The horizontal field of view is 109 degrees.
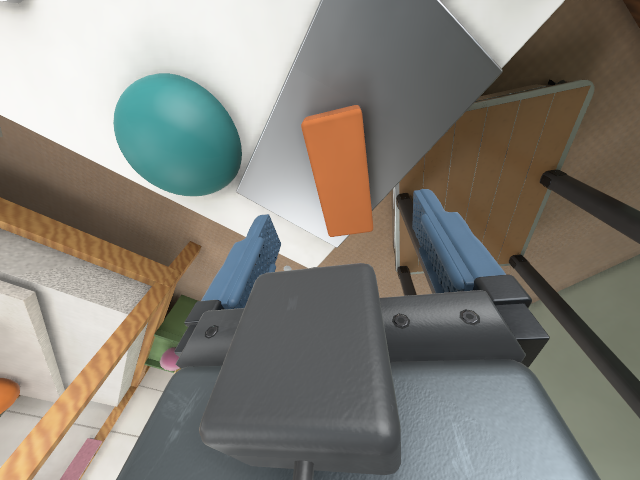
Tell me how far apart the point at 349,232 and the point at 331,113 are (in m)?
0.115

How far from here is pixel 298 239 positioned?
0.297 meters

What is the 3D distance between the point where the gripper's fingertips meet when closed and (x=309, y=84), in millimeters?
120

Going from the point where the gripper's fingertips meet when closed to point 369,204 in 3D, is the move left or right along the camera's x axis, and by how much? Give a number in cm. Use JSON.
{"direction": "right", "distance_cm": 3.5}

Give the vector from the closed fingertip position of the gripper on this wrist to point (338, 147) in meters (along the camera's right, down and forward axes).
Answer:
(0.002, -0.065, 0.035)

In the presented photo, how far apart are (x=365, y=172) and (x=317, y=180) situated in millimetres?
44

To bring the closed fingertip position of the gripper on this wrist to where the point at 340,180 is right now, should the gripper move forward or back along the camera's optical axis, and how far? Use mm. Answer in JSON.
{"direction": "forward", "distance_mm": 53}

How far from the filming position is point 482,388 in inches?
1.89

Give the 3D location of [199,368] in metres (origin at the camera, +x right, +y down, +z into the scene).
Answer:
(-0.036, 0.038, 0.067)

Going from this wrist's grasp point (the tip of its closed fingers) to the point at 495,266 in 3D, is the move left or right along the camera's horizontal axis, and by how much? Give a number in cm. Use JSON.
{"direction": "right", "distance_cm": 5.0}

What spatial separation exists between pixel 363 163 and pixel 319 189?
4.7 cm

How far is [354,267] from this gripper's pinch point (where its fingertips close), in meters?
0.104

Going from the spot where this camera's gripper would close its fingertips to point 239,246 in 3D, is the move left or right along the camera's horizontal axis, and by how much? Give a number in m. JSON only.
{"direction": "left", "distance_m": 0.061}

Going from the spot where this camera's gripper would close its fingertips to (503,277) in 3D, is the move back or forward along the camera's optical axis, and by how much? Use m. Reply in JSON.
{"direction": "back", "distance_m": 0.080}

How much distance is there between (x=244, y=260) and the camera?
0.396 feet

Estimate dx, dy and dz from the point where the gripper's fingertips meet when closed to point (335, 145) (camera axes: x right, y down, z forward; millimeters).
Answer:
(-1, -66, 34)

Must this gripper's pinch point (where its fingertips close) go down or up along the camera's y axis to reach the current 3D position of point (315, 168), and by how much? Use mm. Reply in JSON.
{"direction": "up", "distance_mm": 51}

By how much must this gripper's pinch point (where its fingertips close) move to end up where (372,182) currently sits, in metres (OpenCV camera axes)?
(0.040, -0.046, 0.078)

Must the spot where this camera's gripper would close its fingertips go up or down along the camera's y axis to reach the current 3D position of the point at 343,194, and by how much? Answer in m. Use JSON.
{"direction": "up", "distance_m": 0.030}

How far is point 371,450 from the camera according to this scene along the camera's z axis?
0.030m
